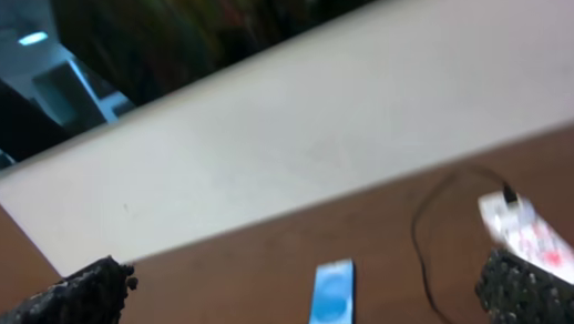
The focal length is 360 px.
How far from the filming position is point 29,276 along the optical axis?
3.357 feet

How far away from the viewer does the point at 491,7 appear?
68.8cm

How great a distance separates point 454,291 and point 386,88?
0.431 m

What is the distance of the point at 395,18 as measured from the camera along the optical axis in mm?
714

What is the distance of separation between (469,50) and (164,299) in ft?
2.840

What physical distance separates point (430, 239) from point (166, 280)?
645 mm

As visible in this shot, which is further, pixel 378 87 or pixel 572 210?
pixel 378 87

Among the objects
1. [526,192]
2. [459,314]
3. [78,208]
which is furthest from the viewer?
[78,208]

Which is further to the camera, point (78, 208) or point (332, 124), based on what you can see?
point (78, 208)

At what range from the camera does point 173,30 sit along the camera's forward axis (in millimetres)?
881

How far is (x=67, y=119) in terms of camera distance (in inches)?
39.78

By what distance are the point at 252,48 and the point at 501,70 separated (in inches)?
21.92

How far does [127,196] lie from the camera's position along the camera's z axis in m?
0.959

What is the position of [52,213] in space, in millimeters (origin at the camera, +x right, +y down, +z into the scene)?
(-654, 144, 1011)

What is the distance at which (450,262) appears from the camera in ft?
1.855

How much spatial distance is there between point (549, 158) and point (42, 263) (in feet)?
4.316

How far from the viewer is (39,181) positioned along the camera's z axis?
973 mm

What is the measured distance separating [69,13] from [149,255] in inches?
26.58

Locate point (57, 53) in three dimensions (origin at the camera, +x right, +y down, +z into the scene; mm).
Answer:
(-606, -285, 943)

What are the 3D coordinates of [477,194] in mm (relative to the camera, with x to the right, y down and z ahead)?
(357, 61, 668)

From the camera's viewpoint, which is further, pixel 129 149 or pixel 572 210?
pixel 129 149

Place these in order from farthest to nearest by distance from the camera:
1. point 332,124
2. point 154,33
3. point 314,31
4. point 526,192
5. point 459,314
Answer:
point 154,33 → point 332,124 → point 314,31 → point 526,192 → point 459,314

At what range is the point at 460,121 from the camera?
787 millimetres
